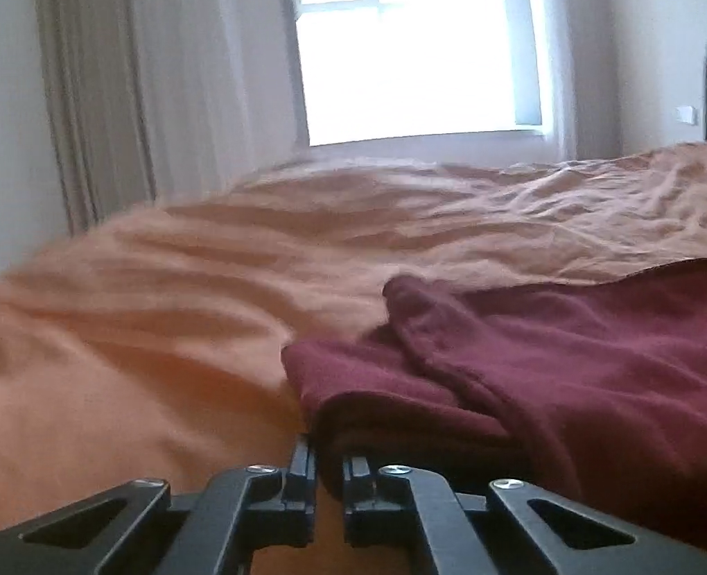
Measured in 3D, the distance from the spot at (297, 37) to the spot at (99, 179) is 4.5 ft.
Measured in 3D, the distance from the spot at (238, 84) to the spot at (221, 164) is 1.5 ft.
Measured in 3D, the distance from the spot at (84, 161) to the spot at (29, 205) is 1.6 ft.
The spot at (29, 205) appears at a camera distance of 7.4 ft.
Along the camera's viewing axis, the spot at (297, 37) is 8.6 ft out.
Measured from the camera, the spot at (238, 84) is 8.5 ft away.
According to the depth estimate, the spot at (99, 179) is 8.7 ft from the camera.
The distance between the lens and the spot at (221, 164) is 9.0 ft.
